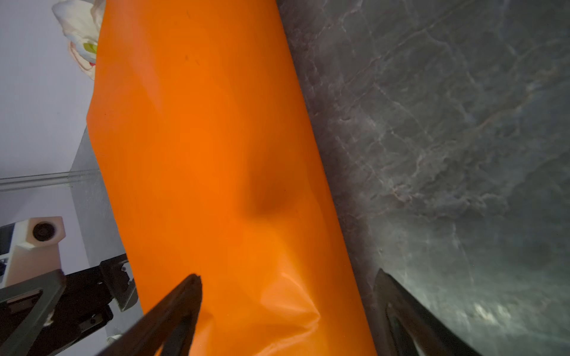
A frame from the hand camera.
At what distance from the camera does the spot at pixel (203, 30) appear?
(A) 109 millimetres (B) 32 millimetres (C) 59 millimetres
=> (A) 109 millimetres
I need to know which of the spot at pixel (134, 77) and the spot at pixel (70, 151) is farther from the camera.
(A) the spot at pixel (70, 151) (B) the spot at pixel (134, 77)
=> (A) the spot at pixel (70, 151)
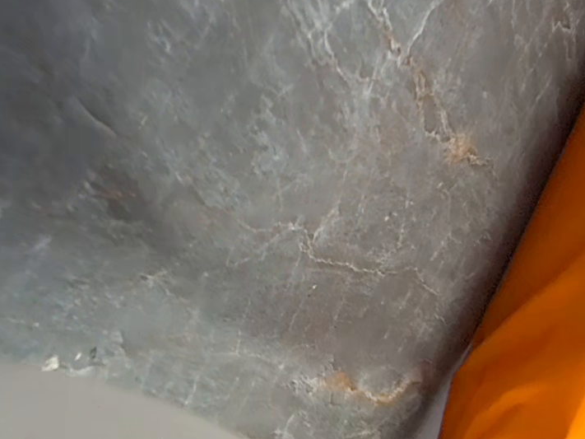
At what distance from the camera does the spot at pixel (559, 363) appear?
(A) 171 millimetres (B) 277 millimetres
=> (B) 277 millimetres
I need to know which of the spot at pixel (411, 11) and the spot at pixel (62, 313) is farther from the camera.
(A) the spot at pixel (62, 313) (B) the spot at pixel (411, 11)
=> (B) the spot at pixel (411, 11)
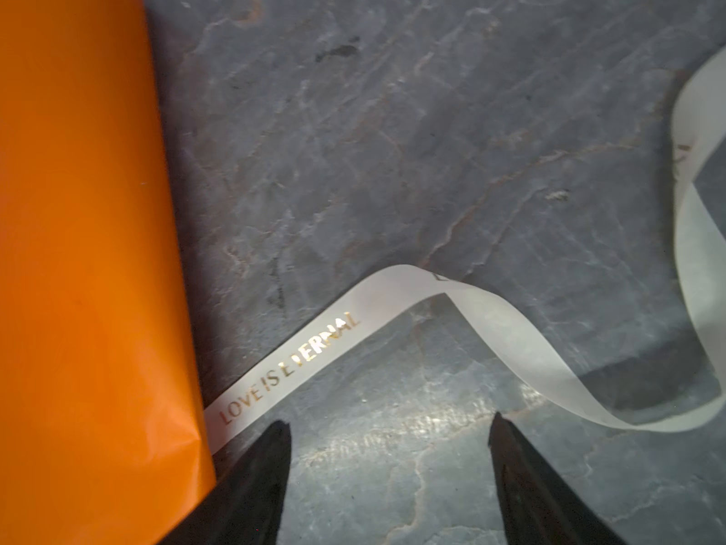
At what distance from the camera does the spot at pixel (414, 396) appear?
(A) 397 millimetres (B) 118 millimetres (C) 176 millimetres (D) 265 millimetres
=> (C) 176 millimetres
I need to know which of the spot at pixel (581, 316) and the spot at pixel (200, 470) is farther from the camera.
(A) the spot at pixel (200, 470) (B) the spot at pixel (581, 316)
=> (A) the spot at pixel (200, 470)
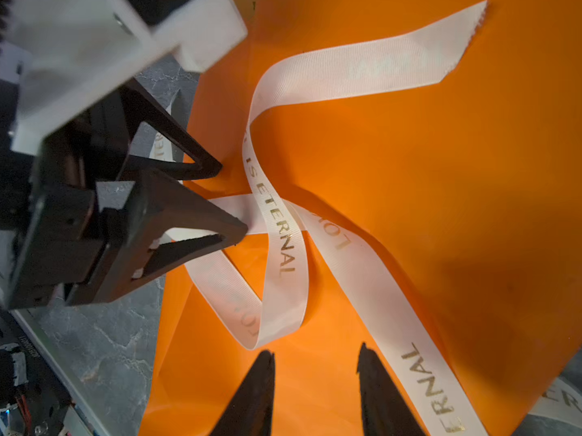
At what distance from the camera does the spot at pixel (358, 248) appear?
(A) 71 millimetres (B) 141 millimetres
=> (B) 141 millimetres
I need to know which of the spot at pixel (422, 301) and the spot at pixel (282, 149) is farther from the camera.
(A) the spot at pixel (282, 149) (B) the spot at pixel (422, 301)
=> (A) the spot at pixel (282, 149)
